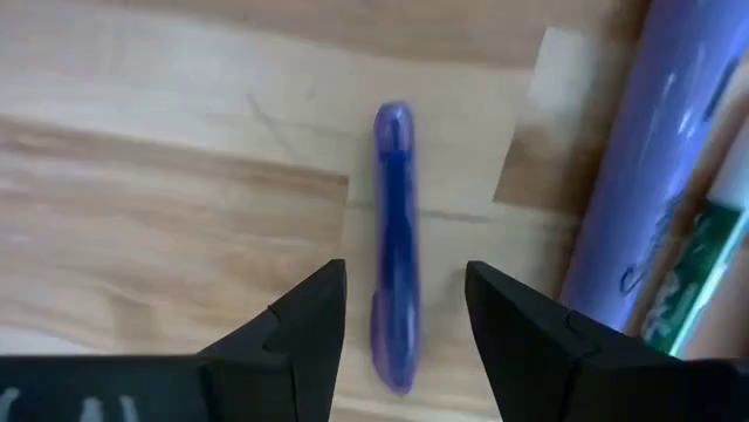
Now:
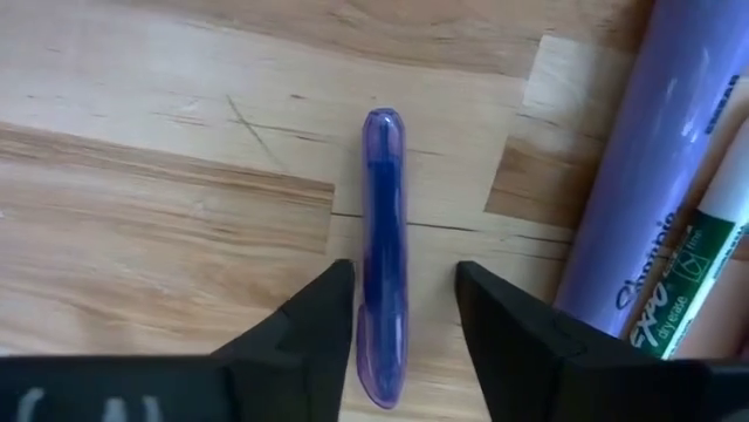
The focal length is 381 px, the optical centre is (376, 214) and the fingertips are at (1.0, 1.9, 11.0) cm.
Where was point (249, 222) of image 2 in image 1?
[267, 213]
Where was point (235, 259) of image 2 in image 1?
[254, 249]
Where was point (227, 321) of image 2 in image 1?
[248, 309]
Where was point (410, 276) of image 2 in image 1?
[422, 265]
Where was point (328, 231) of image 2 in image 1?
[342, 222]
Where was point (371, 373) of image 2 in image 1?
[384, 356]
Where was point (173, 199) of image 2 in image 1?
[196, 192]
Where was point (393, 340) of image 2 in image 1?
[405, 330]
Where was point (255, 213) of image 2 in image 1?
[273, 205]
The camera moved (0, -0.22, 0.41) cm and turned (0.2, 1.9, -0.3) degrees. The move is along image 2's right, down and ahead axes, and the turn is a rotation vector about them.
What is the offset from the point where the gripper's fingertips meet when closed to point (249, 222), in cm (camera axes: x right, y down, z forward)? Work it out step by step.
In image 1: (267, 213)
Lens distortion: small
Corrected for the turn = (267, 213) rotated by (-0.2, -1.9, 0.3) degrees = (253, 214)
Parallax in y = 214 - 222 = -8 px, too small to triangulate
Depth by eye: about 9.4 cm
Right of the camera = (x - centre x) * depth / focal length = (249 - 376) * 9.4 / 381 = -3.1 cm
Down from the camera = (y - centre y) * depth / focal length = (222 - 214) * 9.4 / 381 = 0.2 cm
Offset = (right, down, depth) - fingertips = (-3.1, 0.2, 9.4) - (1.0, 1.9, 11.0) = (-4.1, -1.7, -1.6) cm
Is that point where the fingertips would close? no
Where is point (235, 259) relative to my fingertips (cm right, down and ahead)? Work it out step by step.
In image 1: (254, 249)
Lens distortion: small
Corrected for the turn = (254, 249) rotated by (-0.2, -1.9, 0.3) degrees = (240, 250)
Parallax in y = 250 - 259 = -9 px, too small to triangulate
Depth by eye: about 9.9 cm
Right of the camera = (x - centre x) * depth / focal length = (235 - 376) * 9.9 / 381 = -3.7 cm
Down from the camera = (y - centre y) * depth / focal length = (259 - 214) * 9.9 / 381 = 1.2 cm
Offset = (right, down, depth) - fingertips = (-3.7, 1.2, 9.9) - (1.0, 1.9, 11.0) = (-4.7, -0.7, -1.1) cm
Is that point where the fingertips would close? maybe
